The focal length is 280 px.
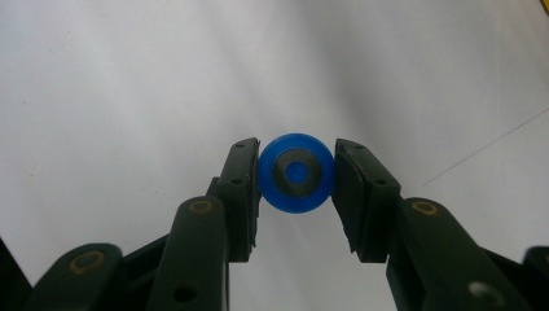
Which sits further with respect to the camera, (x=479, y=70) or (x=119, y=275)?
(x=479, y=70)

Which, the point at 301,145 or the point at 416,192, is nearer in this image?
the point at 301,145

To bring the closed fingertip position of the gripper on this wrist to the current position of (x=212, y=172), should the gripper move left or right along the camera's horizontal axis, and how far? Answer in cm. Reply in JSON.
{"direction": "left", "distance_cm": 4.2}

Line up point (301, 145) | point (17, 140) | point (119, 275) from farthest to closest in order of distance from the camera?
point (17, 140)
point (301, 145)
point (119, 275)

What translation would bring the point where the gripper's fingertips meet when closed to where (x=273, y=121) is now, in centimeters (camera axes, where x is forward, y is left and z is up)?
(4.3, 0.9, 2.8)

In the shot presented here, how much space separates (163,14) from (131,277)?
5.38 inches

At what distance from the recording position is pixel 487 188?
16.6 cm

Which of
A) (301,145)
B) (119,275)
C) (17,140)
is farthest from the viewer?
(17,140)

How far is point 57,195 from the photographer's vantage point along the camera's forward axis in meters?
0.148

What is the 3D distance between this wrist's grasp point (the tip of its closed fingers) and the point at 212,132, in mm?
62

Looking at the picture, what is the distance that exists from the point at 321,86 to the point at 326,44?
2.3cm

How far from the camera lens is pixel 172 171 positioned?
15.2 centimetres

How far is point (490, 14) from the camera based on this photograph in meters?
0.163

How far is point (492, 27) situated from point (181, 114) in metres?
0.186

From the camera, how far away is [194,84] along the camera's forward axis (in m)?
0.152

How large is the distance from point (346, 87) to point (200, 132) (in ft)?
0.279

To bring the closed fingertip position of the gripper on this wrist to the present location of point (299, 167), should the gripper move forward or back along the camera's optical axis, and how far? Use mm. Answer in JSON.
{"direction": "back", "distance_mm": 22}

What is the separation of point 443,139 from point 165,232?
16.7cm

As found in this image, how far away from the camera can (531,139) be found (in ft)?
0.546

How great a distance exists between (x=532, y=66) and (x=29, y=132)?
0.934ft

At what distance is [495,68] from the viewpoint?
0.537 feet

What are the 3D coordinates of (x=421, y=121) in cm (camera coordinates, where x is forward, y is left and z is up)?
(16.2, -8.6, 2.0)

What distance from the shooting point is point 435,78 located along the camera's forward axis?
0.530ft

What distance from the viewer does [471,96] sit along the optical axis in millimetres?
163

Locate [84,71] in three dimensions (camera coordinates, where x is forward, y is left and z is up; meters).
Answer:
(0.147, 0.099, 0.045)

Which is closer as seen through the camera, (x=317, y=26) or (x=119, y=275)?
(x=119, y=275)

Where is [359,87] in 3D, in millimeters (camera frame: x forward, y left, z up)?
(159, -49, 39)
